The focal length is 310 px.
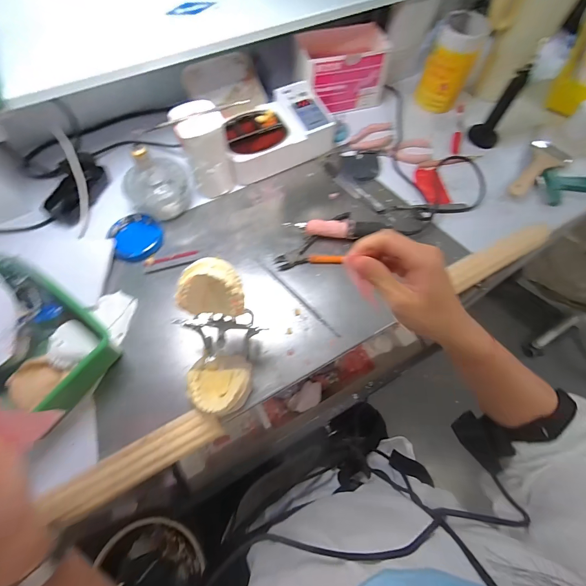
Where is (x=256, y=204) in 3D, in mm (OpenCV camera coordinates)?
(-61, -147, 526)

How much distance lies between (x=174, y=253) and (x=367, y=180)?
0.349 metres

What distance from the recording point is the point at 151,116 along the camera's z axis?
1.901 ft

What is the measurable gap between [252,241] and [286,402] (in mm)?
275

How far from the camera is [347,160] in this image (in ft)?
1.834

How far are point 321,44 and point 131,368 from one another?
64.7 centimetres

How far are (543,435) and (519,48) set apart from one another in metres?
0.632

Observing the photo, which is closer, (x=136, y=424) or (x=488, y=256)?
(x=136, y=424)

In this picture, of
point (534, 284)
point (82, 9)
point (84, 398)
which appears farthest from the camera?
point (534, 284)

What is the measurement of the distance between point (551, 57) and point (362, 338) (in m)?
0.796

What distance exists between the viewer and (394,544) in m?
0.256

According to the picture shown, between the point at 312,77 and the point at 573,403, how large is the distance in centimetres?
59.3

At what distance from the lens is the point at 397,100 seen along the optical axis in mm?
603

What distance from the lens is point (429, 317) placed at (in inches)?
10.61

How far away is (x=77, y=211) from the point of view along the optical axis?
0.489m

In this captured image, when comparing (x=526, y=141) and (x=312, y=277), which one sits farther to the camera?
(x=526, y=141)

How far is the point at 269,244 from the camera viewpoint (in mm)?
492

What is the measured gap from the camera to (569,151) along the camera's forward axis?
23.14 inches

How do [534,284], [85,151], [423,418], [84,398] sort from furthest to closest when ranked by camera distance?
[534,284]
[423,418]
[85,151]
[84,398]

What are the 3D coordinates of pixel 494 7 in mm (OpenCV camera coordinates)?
(326, -462, 506)

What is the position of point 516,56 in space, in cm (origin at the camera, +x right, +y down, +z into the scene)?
(39.2, -41.6, 54.9)

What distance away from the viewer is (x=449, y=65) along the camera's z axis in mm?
550

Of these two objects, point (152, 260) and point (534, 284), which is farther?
point (534, 284)
